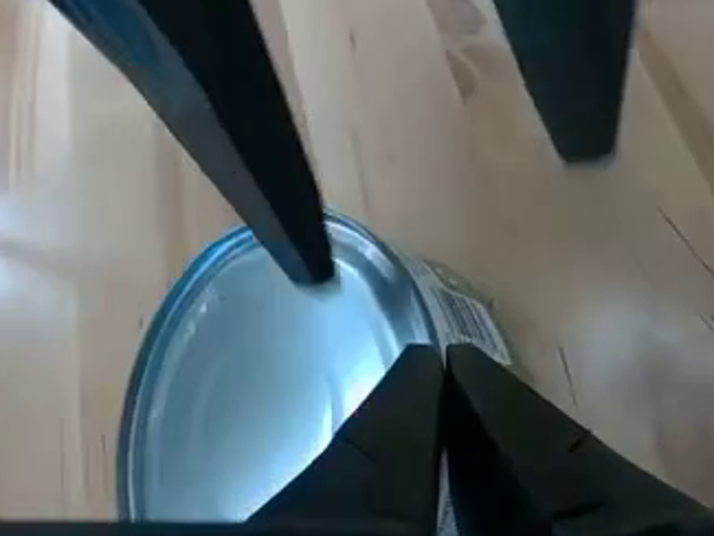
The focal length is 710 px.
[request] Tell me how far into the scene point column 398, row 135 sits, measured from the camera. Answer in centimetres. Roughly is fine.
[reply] Approximately 19 centimetres.
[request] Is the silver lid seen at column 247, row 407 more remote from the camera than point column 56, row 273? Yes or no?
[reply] No.
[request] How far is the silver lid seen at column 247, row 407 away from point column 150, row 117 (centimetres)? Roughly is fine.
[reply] Approximately 13 centimetres.
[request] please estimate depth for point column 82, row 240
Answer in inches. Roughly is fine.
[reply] Approximately 9 inches.
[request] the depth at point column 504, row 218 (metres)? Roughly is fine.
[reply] Approximately 0.17 metres.
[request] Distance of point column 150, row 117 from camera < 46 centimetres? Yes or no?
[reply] Yes.
